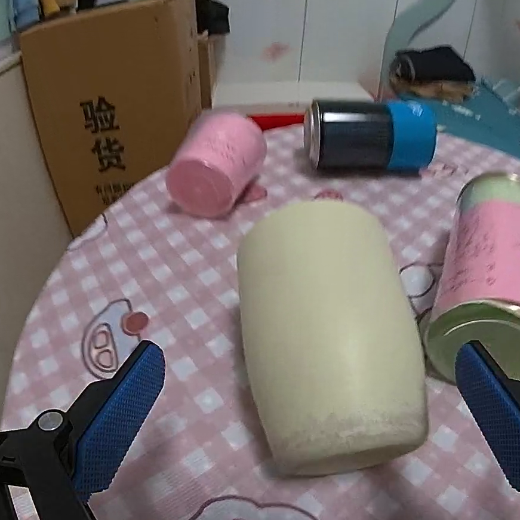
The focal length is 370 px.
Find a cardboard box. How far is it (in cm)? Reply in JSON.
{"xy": [111, 77], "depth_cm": 73.1}
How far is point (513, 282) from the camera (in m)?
0.149
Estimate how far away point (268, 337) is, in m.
0.134
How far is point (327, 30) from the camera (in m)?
1.389
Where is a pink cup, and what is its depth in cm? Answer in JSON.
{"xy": [221, 156], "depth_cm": 24.8}
